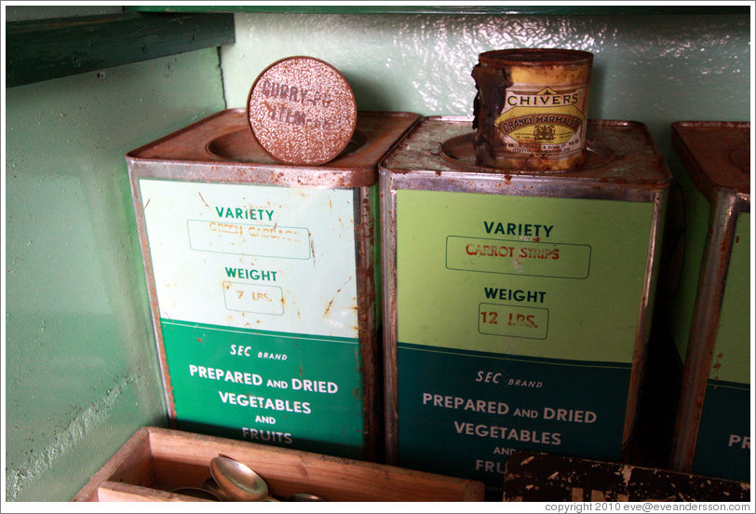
**Question:** camera to the rusty metal tin at (517,298) distance pls
**Answer:** The rusty metal tin at (517,298) sits about 27.6 in away.

**Question:** Determine whether the metal spoon at (238,480) is positioned farther from the camera than the spot at (53,67).
**Answer:** Yes.

**Question:** Based on this photo, what's the distance between the spot at (172,207) and the rusty metal tin at (517,298)?
**Answer:** I get 11.4 in.

**Question:** Estimate the distance that separates the wooden drawer at (271,463) and the metal spoon at (238,480).
**Answer:** I get 1.2 in.

**Question:** Range to the wooden drawer?
**Answer:** 30.4 in or so.

**Question:** What depth would a depth sensor at the camera report for the spot at (172,207)?
**Answer:** The depth is 29.3 in.

**Question:** How much distance separates the camera from the spot at (20,277)?
**Answer:** The depth is 26.2 in.

**Question:** What's the length of the vector from the spot at (53,67) to the spot at (476,234)?
**Answer:** They're about 13.0 in apart.

